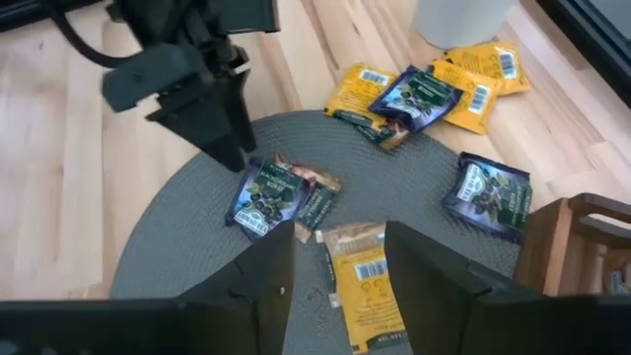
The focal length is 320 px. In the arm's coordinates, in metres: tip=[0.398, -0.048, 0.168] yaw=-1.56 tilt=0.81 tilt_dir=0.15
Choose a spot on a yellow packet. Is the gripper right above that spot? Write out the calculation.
Yellow packet: pixel (360, 281)
Spot straight below the gripper: (355, 288)
Offset right in the picture ≈ 0.004 m
Offset up in the picture ≈ 0.006 m
Picture right, in the arm's axes = (cos(yaw), sin(yaw)) = (cos(-1.56), sin(-1.56)) = (0.011, -1.000)
Picture up, in the arm's axes = (-sin(yaw), cos(yaw)) = (1.000, 0.011)
Move = offset right × picture right + offset up × picture up = 0.004 × (0.011, -1.000) + 0.006 × (1.000, 0.011) = (0.006, -0.004) m
Target = tip + move = (0.398, -0.048) + (0.006, -0.004) = (0.404, -0.052) m
Length of the move = √(0.006² + (-0.004)²) = 0.007 m
Lined up (within 0.02 m)? 0.007 < 0.02, so yes
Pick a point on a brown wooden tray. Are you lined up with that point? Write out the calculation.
Brown wooden tray: pixel (582, 222)
Spot straight below the gripper: (355, 288)
Offset right in the picture ≈ 0.168 m
Offset up in the picture ≈ 0.041 m
Picture right, in the arm's axes = (cos(yaw), sin(yaw)) = (cos(-1.56), sin(-1.56)) = (0.011, -1.000)
Picture up, in the arm's axes = (-sin(yaw), cos(yaw)) = (1.000, 0.011)
Move = offset right × picture right + offset up × picture up = 0.168 × (0.011, -1.000) + 0.041 × (1.000, 0.011) = (0.043, -0.168) m
Target = tip + move = (0.398, -0.048) + (0.043, -0.168) = (0.441, -0.216) m
Length of the move = √(0.043² + (-0.168)²) = 0.173 m
Lined up (within 0.02 m)? 0.173 ≥ 0.02, so no
